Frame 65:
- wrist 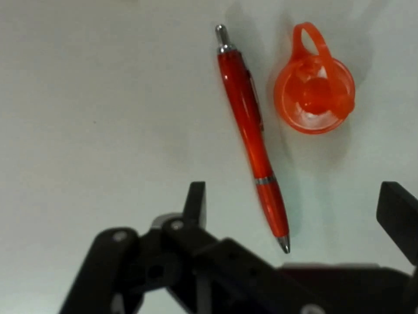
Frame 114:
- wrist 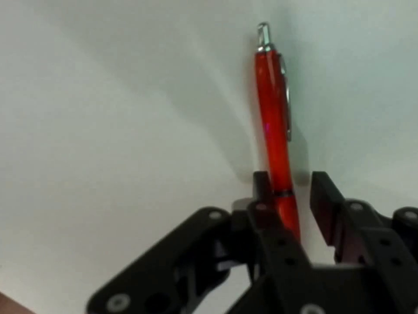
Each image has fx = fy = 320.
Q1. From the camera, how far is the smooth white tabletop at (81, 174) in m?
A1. 0.178 meters

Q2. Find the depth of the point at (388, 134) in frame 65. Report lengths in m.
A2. 0.182 meters

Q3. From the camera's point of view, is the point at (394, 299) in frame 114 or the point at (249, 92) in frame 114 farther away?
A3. the point at (249, 92) in frame 114

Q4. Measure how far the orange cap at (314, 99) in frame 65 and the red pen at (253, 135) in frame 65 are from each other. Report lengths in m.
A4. 0.037 meters

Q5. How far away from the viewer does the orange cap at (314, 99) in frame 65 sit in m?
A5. 0.160 meters

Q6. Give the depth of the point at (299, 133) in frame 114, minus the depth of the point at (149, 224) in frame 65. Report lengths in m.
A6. -0.029 meters

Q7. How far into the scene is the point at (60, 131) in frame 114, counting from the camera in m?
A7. 0.175 meters

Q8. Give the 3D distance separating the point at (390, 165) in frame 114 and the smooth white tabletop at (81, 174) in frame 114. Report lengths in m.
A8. 0.169 meters

